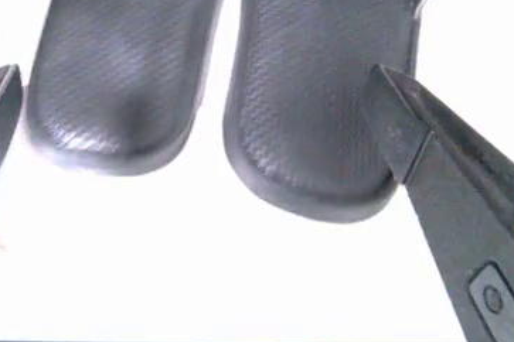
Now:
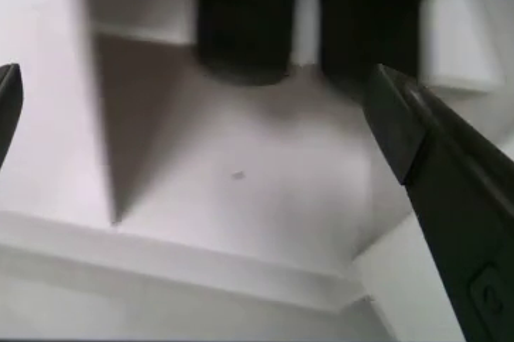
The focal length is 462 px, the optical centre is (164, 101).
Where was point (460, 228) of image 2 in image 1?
on the gripper
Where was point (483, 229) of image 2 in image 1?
on the gripper
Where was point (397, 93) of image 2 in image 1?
on the gripper
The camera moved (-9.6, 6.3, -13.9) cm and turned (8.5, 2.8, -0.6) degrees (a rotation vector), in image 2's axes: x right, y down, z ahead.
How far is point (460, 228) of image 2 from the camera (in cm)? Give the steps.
In image 1: it moves with the camera, so can't triangulate
Estimated depth ≈ 8.7 cm
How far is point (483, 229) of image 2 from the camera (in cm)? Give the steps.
In image 1: it moves with the camera, so can't triangulate
Estimated depth ≈ 8.0 cm
